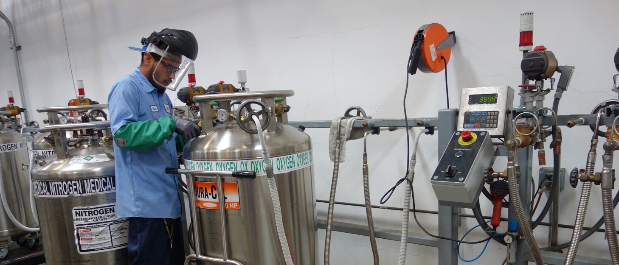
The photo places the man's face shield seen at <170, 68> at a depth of 2.2m.
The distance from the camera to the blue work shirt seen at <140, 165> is 2.1m.
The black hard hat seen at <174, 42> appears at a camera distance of 2.1m.
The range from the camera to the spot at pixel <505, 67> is 2.2m.
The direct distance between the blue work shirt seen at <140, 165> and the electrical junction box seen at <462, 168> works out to 1.5m.
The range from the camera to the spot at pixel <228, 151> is 1.8m.
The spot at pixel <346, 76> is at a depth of 2.7m.
